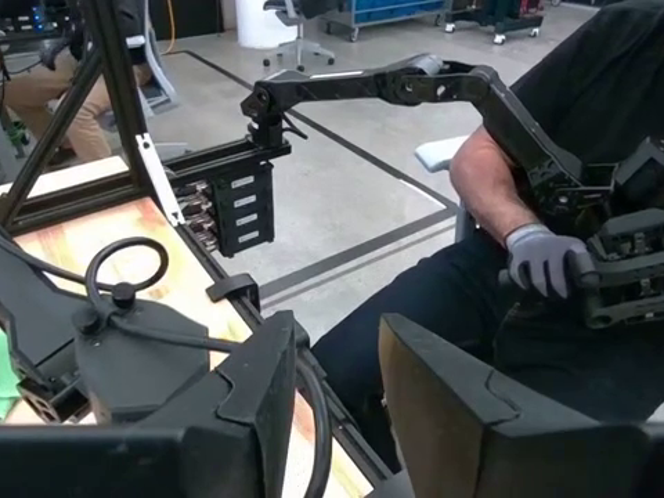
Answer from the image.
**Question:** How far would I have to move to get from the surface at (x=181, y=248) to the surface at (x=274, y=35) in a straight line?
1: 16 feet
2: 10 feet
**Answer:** 1

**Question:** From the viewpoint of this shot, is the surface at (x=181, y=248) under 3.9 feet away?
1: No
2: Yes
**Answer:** 2

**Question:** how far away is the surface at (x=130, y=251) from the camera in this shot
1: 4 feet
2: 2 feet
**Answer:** 2

